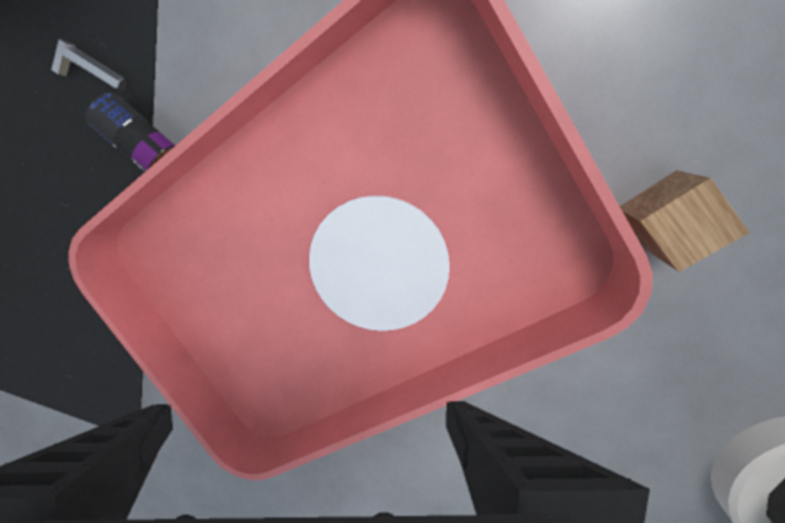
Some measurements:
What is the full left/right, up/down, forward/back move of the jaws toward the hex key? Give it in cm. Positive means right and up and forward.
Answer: -15.0, 13.8, 17.5
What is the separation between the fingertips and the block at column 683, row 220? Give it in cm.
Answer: 19.6
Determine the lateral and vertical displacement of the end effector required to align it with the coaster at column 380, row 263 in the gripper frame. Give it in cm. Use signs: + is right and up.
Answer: 3.4, 1.5
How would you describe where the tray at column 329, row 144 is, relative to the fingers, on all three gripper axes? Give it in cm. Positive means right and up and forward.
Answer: 0.3, 8.7, 14.8
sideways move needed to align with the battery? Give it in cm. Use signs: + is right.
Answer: -11.9
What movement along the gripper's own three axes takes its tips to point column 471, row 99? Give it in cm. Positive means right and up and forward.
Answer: 8.0, 10.9, 12.7
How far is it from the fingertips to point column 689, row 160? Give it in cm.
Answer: 23.2
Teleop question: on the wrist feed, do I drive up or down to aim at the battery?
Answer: up
